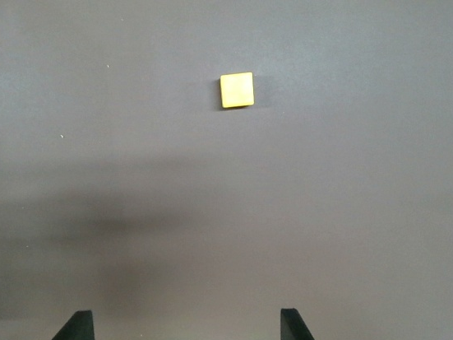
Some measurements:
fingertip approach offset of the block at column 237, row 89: 14.7in.
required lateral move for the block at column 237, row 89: Right.
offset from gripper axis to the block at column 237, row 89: 2.4in to the right, then 7.6in up.
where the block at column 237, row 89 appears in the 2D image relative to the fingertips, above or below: Above.
